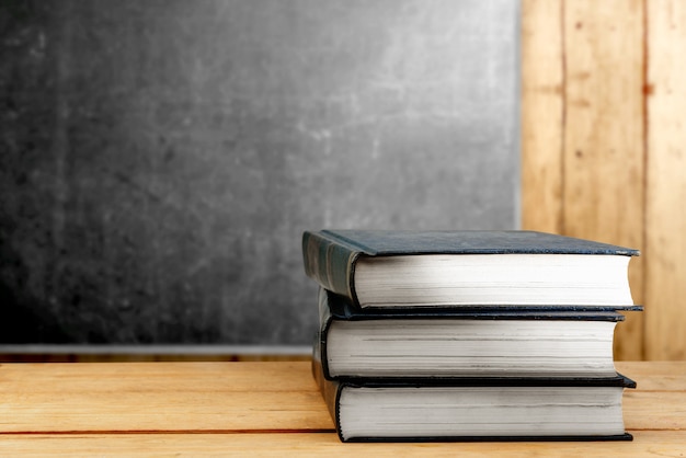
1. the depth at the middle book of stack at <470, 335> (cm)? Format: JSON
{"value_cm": 64.1}
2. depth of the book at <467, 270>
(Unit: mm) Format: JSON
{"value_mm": 638}
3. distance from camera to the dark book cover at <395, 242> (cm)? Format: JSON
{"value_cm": 67.0}
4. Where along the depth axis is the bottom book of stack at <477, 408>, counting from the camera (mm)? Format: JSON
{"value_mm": 641}
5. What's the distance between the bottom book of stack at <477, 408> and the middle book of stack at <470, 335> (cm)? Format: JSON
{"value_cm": 4.0}
